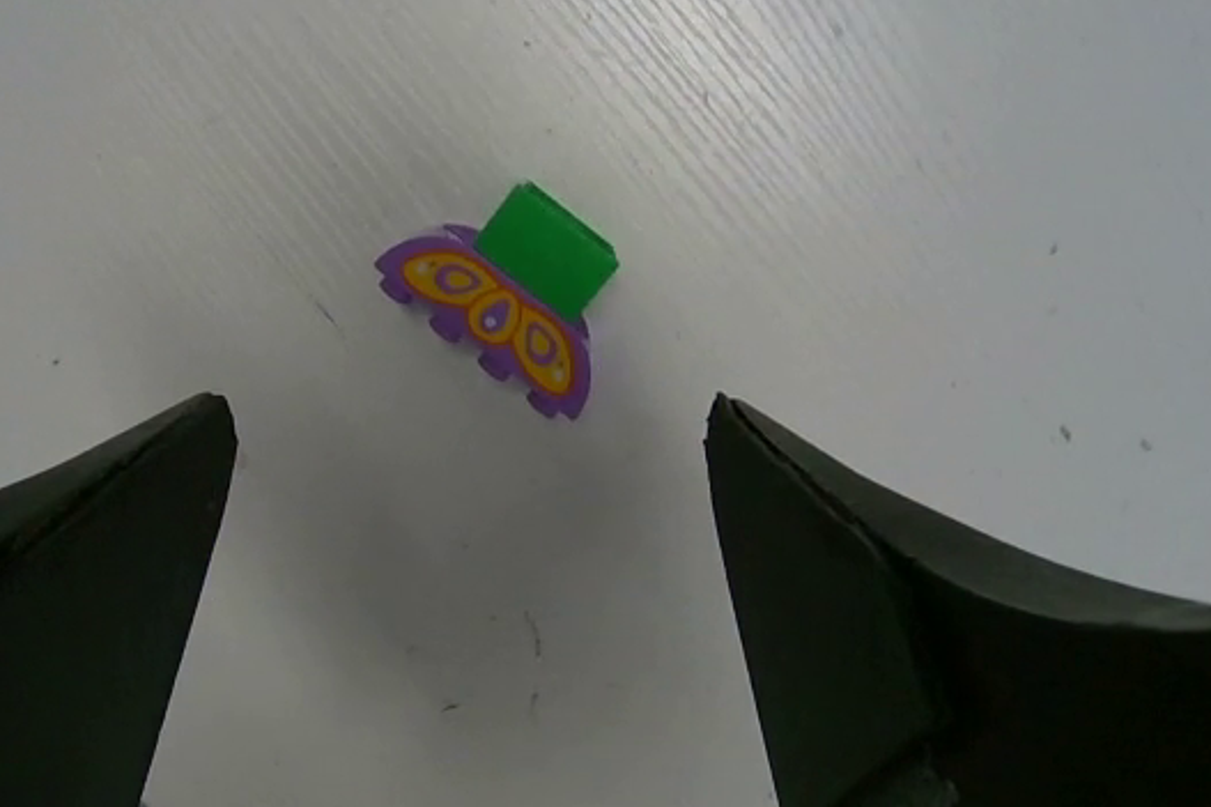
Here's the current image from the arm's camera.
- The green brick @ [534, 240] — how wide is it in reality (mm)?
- about 20 millimeters
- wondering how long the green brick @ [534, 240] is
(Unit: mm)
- about 32 millimeters
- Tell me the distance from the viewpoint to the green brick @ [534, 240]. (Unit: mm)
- about 218 millimeters
